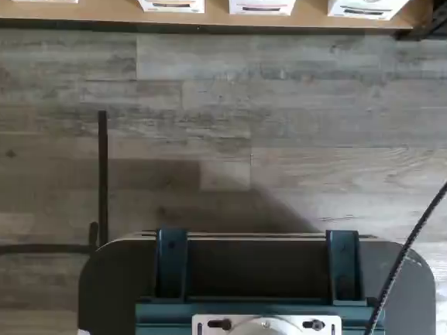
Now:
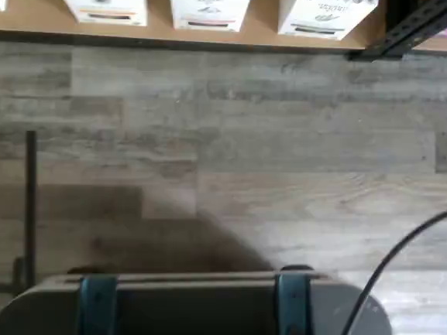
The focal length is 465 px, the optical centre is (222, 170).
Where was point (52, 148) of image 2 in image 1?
[120, 126]
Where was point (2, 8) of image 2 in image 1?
[76, 0]
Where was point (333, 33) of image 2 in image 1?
[381, 14]
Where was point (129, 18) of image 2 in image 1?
[189, 6]
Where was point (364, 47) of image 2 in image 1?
[412, 27]
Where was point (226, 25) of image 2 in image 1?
[278, 9]
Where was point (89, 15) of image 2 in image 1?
[154, 4]
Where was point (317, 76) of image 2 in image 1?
[365, 55]
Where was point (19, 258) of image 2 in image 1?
[94, 223]
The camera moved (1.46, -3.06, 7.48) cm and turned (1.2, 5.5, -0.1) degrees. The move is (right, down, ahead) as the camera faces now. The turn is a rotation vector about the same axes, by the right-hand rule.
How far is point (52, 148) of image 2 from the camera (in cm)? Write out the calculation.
In image 1: (120, 126)
Lens distortion: small
Without the rotation = (120, 126) rotated by (-1.2, -5.5, 0.1) degrees = (72, 135)
Shift in x = 72 - 52 = 20 px
Pixels from centre = 72 - 222 = -150 px
Depth = (focal length * move right - pixels from centre * move ahead) / shift = (465 * 1.46 - (-150) * 7.48) / 20 = (678.9 - (-1122)) / 20 = 1800.9 / 20 = 90.0 cm
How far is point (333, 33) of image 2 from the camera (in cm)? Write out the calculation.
In image 1: (381, 14)
Lens distortion: small
Without the rotation = (381, 14) rotated by (-1.2, -5.5, 0.1) degrees = (332, 29)
Shift in y = 29 - 33 = -4 px, too small to triangulate
Estimated depth ≈ 83.5 cm
